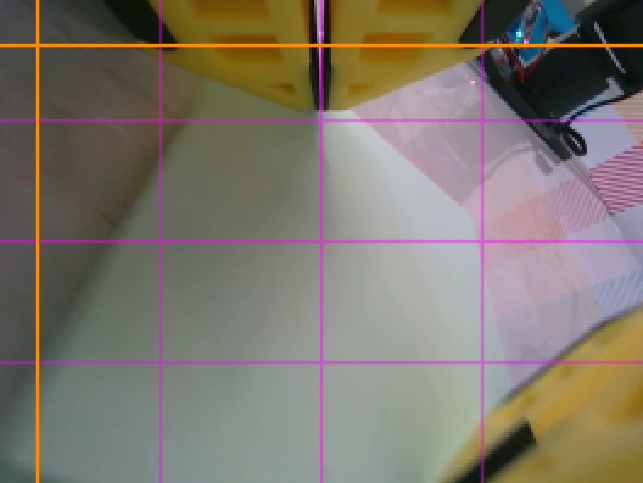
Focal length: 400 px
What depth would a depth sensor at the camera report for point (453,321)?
94 mm

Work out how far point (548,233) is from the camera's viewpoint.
214 mm

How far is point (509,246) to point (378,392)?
110 mm

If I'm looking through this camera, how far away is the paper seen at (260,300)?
57 mm

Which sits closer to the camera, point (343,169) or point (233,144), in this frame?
Point (233,144)

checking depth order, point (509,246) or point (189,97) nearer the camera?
Point (189,97)

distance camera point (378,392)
65 mm

